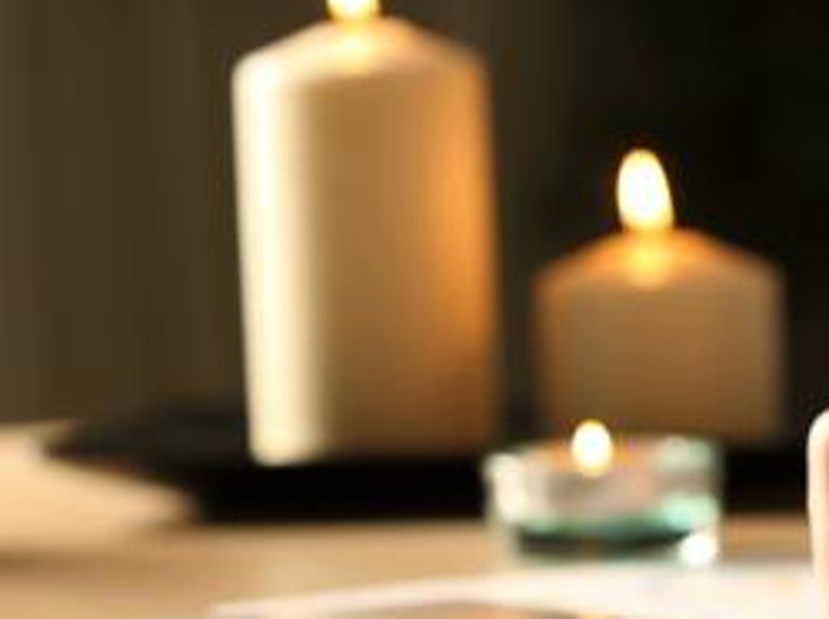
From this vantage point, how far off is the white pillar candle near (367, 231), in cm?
126
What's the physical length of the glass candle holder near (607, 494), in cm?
6
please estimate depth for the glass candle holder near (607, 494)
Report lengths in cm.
114
